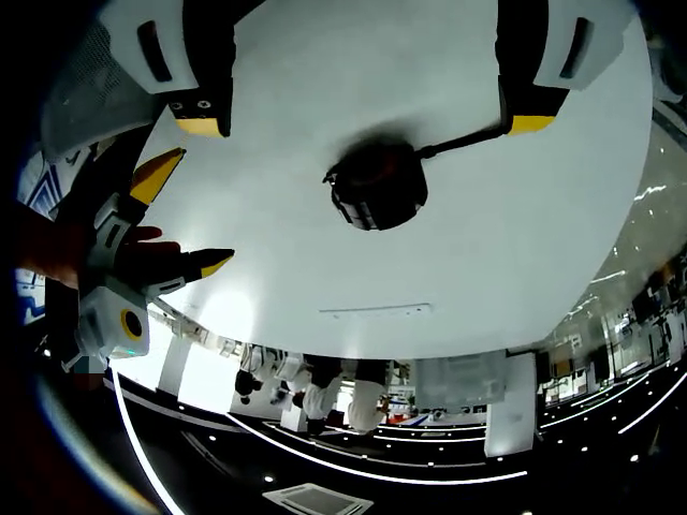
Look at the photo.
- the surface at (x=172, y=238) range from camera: 41.5 centimeters
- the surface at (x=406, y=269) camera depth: 37.3 centimeters
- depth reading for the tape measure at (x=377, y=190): 17.9 centimeters
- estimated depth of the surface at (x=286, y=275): 44.1 centimeters
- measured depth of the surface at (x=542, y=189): 21.2 centimeters
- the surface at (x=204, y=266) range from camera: 17.1 centimeters
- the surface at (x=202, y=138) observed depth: 22.0 centimeters
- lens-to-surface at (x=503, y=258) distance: 31.8 centimeters
